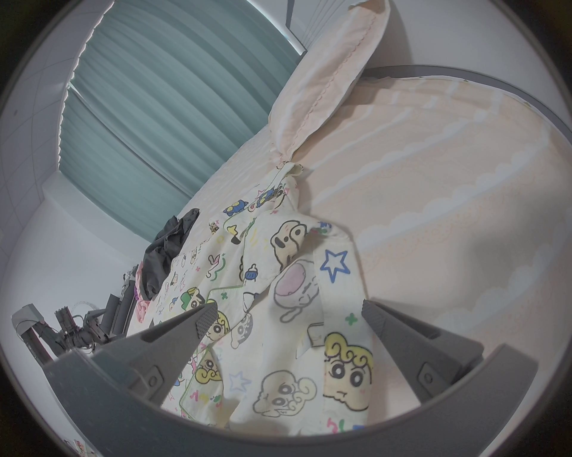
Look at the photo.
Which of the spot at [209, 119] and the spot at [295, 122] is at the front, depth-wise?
The spot at [295, 122].
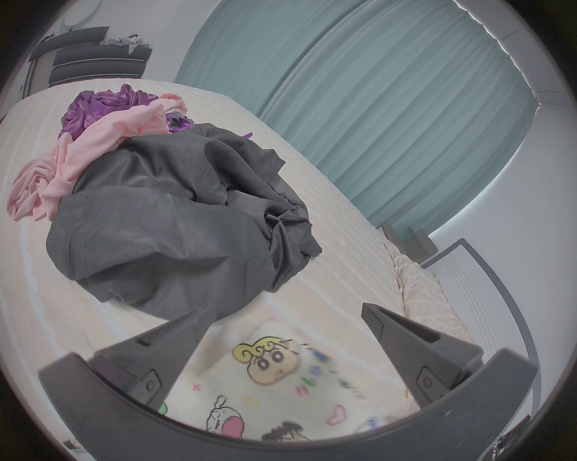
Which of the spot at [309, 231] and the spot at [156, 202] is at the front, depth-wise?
The spot at [156, 202].
